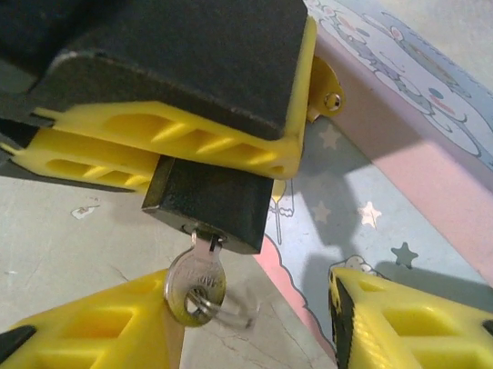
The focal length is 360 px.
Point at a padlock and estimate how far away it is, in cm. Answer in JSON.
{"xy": [215, 195], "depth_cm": 7.9}
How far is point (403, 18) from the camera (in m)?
0.363
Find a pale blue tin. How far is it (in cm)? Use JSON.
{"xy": [438, 159], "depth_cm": 8.6}
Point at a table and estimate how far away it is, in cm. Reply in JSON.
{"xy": [38, 234], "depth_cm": 15.2}
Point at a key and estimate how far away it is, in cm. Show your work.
Pixel: (196, 283)
Edge pixels: (195, 232), (195, 326)
Size in the image = 326 − 232 = 94 px
True size ≈ 2.1 cm
Depth = focal length × true size / size in the image = 360 × 2.1 / 94 = 8.0 cm
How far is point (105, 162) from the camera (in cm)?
7.2
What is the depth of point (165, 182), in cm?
7.5
